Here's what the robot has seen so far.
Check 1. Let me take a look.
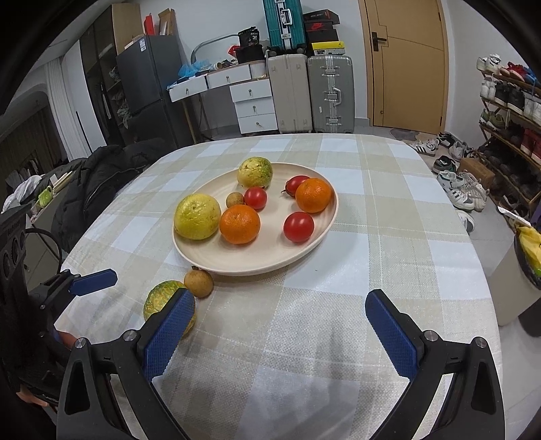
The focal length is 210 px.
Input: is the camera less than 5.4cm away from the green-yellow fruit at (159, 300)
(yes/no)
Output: no
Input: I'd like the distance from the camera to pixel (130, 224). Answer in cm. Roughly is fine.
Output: 30
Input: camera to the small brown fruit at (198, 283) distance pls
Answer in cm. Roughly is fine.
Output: 17
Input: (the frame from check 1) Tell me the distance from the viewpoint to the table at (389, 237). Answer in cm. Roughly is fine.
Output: 20
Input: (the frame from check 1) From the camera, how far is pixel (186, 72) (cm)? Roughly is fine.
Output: 143
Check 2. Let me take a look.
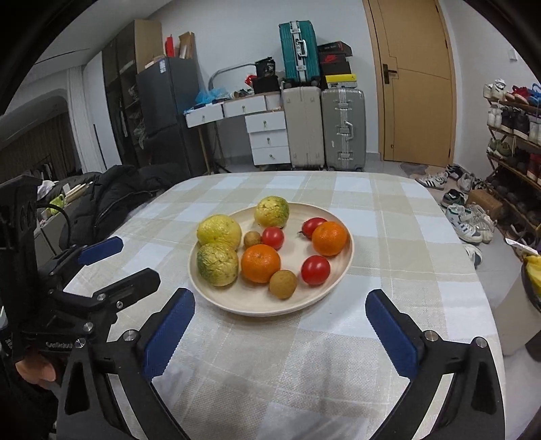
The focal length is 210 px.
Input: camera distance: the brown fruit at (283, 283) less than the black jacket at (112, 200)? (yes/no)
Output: yes
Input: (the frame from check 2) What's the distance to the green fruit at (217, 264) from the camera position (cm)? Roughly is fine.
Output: 20
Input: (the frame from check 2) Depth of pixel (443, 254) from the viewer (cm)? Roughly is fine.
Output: 21
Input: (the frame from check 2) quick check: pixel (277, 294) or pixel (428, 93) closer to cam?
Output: pixel (277, 294)
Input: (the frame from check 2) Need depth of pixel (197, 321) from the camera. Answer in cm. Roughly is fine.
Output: 19
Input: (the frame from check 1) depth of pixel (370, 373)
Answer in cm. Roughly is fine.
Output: 12
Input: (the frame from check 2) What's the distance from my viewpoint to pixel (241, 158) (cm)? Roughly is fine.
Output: 228
